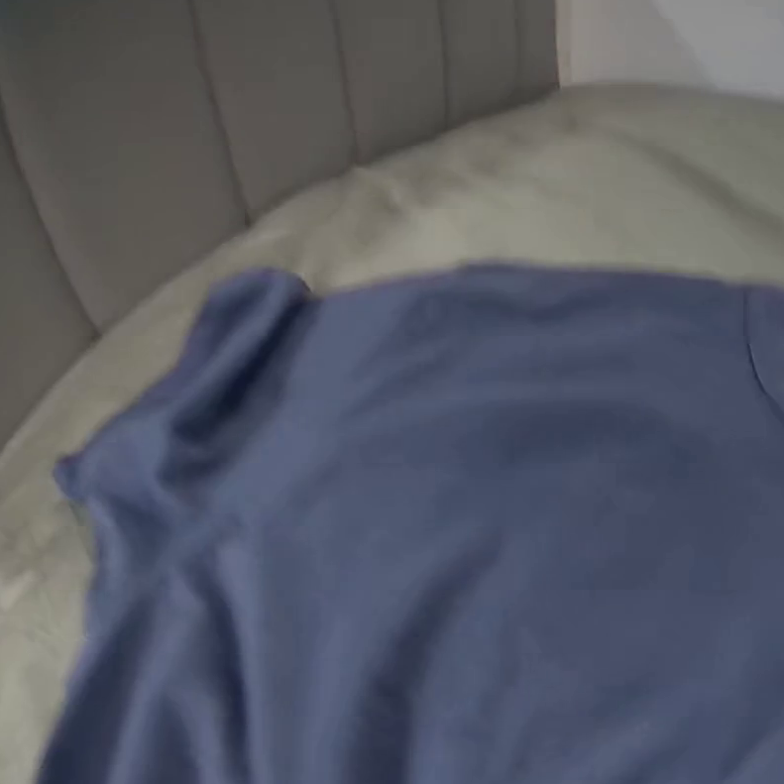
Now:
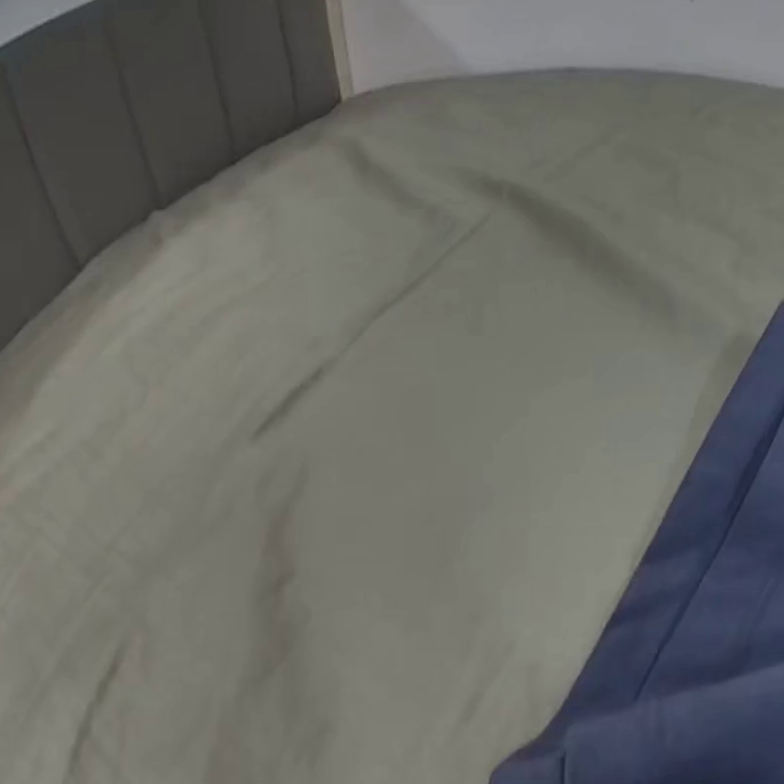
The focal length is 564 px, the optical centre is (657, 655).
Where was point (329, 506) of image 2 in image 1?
out of view
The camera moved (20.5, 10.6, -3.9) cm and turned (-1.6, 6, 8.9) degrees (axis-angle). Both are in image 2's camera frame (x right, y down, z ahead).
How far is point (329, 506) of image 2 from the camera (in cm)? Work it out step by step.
Match in image 1: out of view, so can't triangulate
Depth by eye ≈ 15.9 cm
